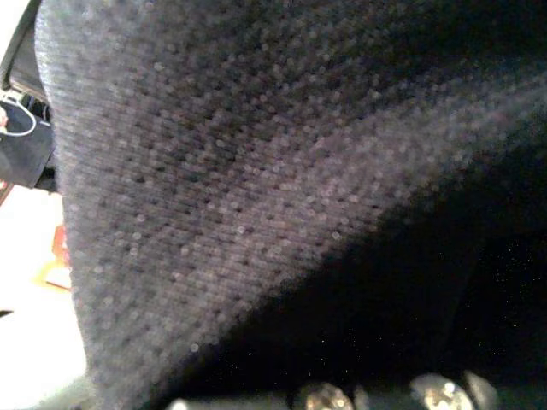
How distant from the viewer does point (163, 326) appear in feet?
0.21

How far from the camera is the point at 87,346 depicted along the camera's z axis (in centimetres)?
7.0

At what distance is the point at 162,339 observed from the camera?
0.213ft

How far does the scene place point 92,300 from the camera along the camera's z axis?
67 mm

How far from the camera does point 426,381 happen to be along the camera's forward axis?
0.06m

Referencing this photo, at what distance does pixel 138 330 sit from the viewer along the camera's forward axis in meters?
0.07

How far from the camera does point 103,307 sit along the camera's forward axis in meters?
0.07

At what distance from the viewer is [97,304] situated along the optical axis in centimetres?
6.8

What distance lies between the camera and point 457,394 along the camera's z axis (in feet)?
0.20

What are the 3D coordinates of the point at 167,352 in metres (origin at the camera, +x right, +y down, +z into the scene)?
(-0.020, 0.028, 0.065)
